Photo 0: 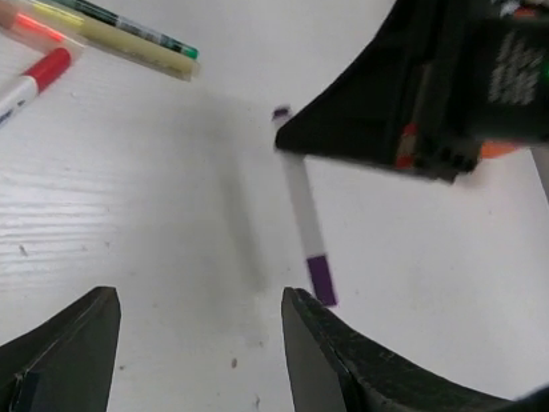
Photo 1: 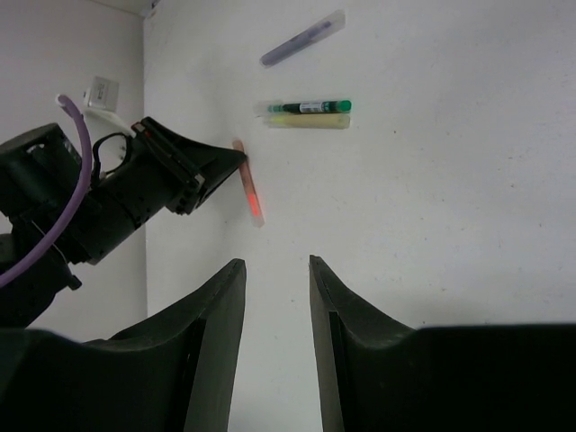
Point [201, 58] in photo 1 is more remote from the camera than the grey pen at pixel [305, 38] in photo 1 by eighteen centimetres.
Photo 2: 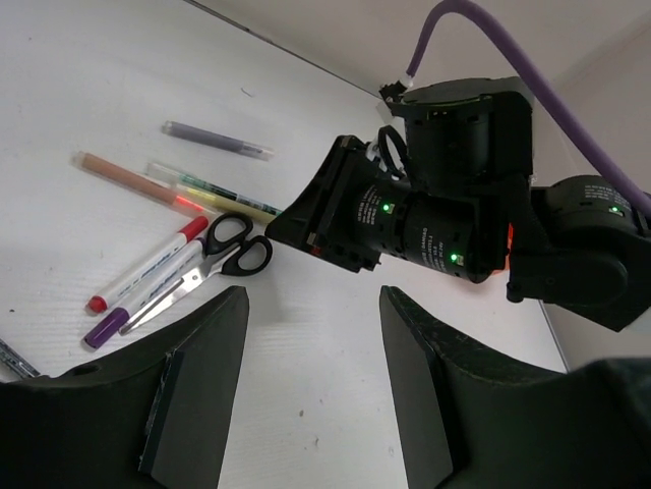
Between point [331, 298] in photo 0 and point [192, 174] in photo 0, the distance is eleven centimetres.
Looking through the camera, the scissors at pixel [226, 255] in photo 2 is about thirty-seven centimetres away.
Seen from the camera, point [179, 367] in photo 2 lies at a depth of eight centimetres.
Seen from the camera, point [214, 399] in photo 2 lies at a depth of eleven centimetres.
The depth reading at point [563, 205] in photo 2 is twenty-two centimetres.
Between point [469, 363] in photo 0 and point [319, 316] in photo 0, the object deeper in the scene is point [469, 363] in photo 0.
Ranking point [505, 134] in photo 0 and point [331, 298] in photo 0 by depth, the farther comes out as point [331, 298] in photo 0.
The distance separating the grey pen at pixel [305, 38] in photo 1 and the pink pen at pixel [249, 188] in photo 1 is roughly eighteen centimetres.
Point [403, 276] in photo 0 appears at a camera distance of forty-three centimetres.
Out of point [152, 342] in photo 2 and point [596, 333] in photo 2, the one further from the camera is point [596, 333] in photo 2.
